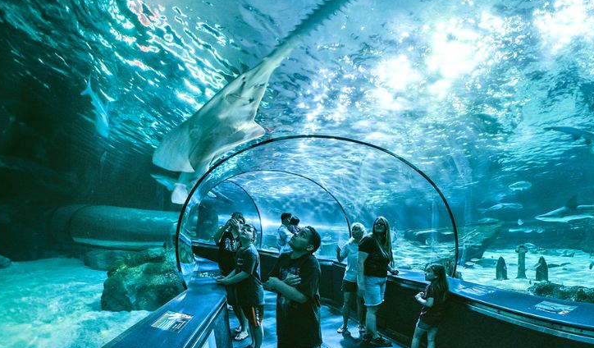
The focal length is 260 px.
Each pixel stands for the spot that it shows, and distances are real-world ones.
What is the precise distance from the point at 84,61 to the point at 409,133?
8517 millimetres

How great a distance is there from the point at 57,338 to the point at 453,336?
7799 millimetres

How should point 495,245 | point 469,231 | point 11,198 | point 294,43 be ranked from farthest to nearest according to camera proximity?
point 495,245
point 469,231
point 11,198
point 294,43

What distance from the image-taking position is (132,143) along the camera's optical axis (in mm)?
6763

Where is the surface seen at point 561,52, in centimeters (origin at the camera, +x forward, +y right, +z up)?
(586, 618, 285)

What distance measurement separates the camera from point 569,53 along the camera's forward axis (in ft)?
19.9

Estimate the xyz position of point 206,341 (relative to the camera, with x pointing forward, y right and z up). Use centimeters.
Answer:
(269, -92, -169)

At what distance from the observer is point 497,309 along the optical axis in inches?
134

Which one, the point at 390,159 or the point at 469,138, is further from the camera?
the point at 390,159

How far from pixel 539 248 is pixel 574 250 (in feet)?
18.9

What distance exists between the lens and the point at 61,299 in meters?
7.76

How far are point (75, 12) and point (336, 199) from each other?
362 inches

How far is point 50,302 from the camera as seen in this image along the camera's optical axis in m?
7.47

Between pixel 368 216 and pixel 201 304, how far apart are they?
19.8 m

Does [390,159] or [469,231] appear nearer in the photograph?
[390,159]

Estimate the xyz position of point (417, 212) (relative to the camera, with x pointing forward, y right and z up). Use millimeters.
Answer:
(29029, 13574, -4231)

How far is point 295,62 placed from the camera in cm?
448

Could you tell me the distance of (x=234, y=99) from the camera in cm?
493

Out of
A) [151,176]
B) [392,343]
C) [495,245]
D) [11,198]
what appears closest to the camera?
[392,343]

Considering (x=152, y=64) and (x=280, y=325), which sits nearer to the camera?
(x=280, y=325)

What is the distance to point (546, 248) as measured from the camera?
2808cm

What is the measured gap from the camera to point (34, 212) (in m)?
10.4

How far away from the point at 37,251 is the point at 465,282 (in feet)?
50.2
